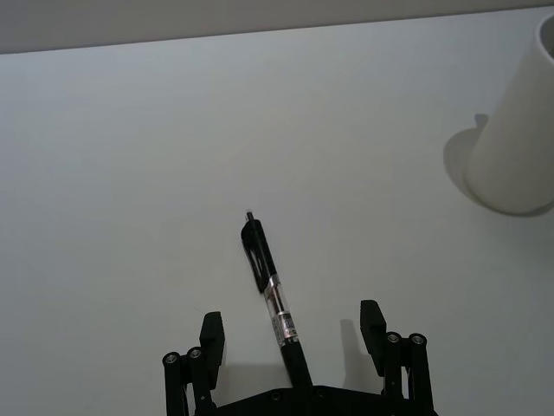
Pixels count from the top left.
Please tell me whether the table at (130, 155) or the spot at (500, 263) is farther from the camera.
the table at (130, 155)
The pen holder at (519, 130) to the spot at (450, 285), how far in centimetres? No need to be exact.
~11 cm
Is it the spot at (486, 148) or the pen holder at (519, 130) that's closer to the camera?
the pen holder at (519, 130)
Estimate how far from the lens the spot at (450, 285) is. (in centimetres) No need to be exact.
~23 cm
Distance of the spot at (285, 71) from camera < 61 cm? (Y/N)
Y
